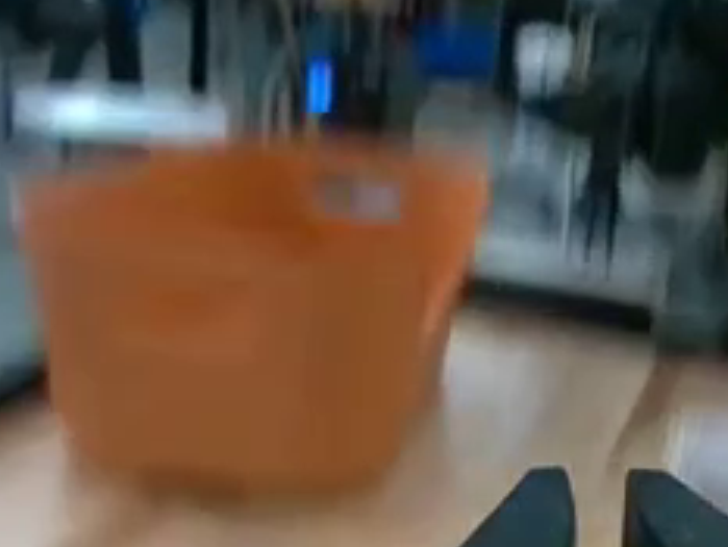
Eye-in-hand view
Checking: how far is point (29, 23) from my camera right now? 455.7 centimeters.
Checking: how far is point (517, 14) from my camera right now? 419.6 centimeters.
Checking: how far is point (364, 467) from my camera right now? 46.4 centimeters.
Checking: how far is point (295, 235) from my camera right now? 68.3 centimeters.
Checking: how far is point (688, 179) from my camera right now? 50.3 centimeters.
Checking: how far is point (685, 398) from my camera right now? 61.1 centimeters.
